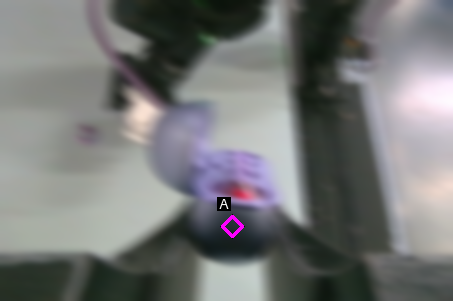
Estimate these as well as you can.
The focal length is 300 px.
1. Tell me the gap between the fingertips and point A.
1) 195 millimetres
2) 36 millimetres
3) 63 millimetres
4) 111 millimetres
3) 63 millimetres
